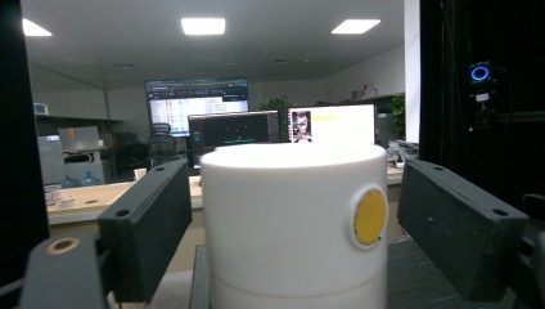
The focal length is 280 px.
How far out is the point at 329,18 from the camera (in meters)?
3.926

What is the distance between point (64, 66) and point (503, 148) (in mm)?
5847

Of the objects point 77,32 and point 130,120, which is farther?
point 130,120

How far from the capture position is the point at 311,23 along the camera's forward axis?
13.310ft

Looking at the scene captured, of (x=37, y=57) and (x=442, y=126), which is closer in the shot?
(x=442, y=126)

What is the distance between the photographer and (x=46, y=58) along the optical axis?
4314 millimetres

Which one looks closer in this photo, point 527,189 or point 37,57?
point 527,189

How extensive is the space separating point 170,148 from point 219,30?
180.2 cm

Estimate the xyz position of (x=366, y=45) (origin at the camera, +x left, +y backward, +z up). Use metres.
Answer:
(-1.726, -5.064, 1.992)

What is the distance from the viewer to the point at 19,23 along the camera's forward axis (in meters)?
0.985

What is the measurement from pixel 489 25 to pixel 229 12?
3214mm

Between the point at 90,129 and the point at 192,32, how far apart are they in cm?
203.2

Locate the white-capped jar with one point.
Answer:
[292, 223]

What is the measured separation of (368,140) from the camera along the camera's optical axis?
197.9cm

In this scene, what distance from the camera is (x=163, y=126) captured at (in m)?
3.905

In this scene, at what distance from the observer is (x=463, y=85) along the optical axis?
1.017m

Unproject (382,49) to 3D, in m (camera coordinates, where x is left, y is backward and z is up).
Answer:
(-2.092, -5.275, 2.003)

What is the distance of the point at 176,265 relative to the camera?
127.0 centimetres
